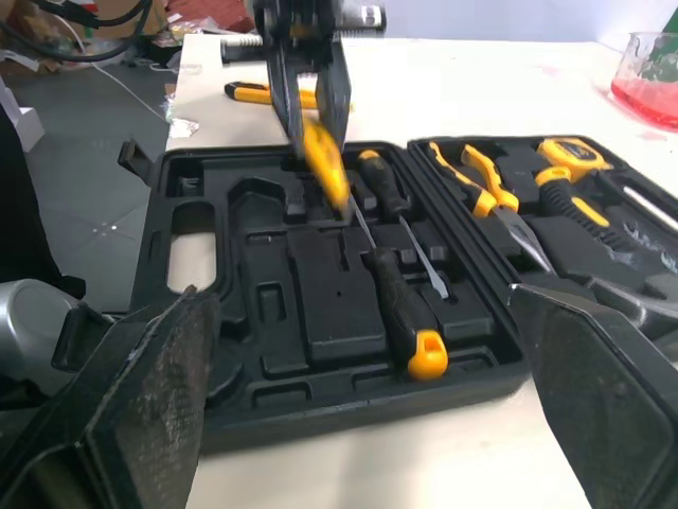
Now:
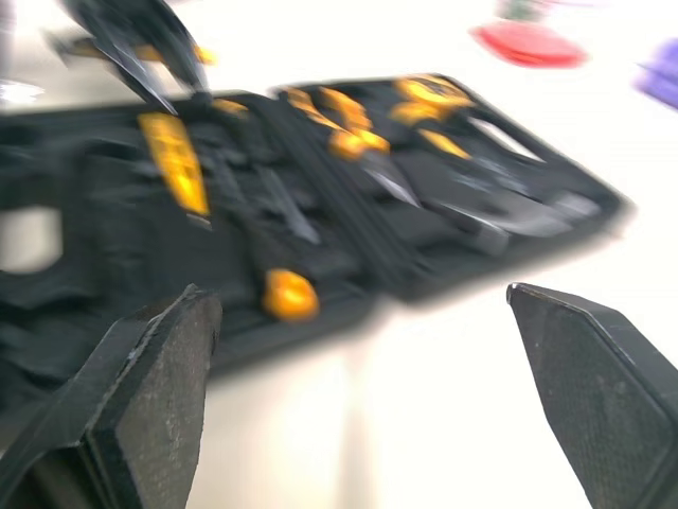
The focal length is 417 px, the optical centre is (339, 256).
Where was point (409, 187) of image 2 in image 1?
[541, 249]
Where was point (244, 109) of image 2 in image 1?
[379, 158]
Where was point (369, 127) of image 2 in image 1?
[500, 184]
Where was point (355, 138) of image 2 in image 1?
[487, 194]
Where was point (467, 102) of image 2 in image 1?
[608, 165]
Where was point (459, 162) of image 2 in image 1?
[600, 230]
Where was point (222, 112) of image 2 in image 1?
[360, 160]
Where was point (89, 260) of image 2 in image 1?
[240, 287]
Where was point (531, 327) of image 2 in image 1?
on the gripper
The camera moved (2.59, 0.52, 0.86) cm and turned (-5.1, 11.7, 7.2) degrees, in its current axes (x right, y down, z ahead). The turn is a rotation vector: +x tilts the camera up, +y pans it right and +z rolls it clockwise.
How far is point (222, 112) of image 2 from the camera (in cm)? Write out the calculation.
Same point in image 1: (360, 160)
Lens distortion: small
Without the rotation = (360, 160) rotated by (5.1, -11.7, -7.2) degrees = (259, 122)
Shift in x = 259 - 222 = 37 px
Pixels from centre = 259 - 339 = -80 px
Depth = (focal length * move right - pixels from centre * move ahead) / shift = (417 * 2.59 - (-80) * 0.86) / 37 = (1080.03 - (-68.8)) / 37 = 1148.83 / 37 = 31.0 cm
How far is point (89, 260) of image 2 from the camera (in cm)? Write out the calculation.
Same point in image 1: (240, 287)
Lens distortion: small
Without the rotation = (240, 287) rotated by (5.1, -11.7, -7.2) degrees = (148, 269)
Shift in x = 148 - 89 = 59 px
Pixels from centre = 148 - 339 = -191 px
Depth = (focal length * move right - pixels from centre * move ahead) / shift = (417 * 2.59 - (-191) * 0.86) / 59 = (1080.03 - (-164.26)) / 59 = 1244.29 / 59 = 21.1 cm
